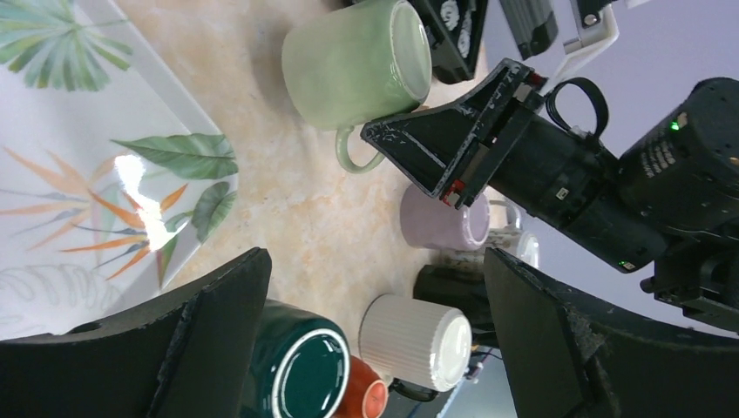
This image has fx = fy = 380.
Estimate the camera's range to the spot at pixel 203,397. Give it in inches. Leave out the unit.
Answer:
3.6
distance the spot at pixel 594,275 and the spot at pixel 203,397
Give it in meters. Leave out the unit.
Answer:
0.871
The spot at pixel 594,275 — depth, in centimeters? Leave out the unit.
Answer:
79.4
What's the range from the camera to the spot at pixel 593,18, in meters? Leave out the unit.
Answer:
0.203
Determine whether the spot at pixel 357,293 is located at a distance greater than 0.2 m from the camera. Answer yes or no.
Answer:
yes
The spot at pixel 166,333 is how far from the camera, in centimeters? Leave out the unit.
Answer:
7.5
